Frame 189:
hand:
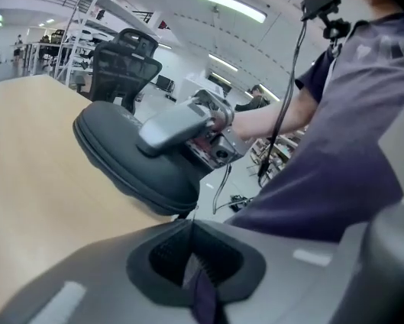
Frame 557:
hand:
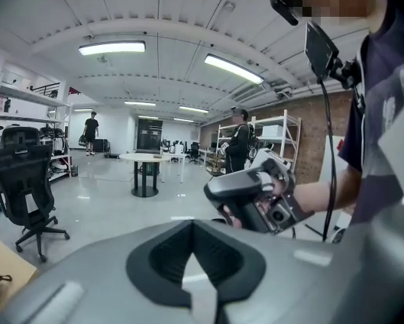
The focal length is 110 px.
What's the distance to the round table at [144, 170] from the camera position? Seen from the camera, the round table at [144, 170] lies at a depth of 1.873 m.
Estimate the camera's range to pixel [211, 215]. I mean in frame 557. From the look of it, pixel [211, 215] is 1.731 m from the camera.
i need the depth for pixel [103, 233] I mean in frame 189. Pixel [103, 233] has a depth from the camera of 0.093 m.
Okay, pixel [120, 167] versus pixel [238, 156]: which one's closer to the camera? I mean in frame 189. Of pixel [120, 167] and pixel [238, 156], the lower depth value goes to pixel [120, 167].
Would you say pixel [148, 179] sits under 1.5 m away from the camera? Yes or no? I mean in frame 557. no
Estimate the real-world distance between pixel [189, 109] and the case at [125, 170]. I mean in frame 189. The direct distance between pixel [189, 109] and the case at [125, 170] works out to 0.077 m.
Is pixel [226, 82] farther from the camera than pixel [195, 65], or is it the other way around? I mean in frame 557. Looking at pixel [226, 82] and pixel [195, 65], the one further back is pixel [226, 82].
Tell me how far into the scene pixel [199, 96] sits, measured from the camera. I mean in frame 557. Pixel [199, 96] is at a depth of 4.064 m.
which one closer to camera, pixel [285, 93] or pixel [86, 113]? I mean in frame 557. Looking at pixel [285, 93] and pixel [86, 113], what sits nearer the lens is pixel [285, 93].
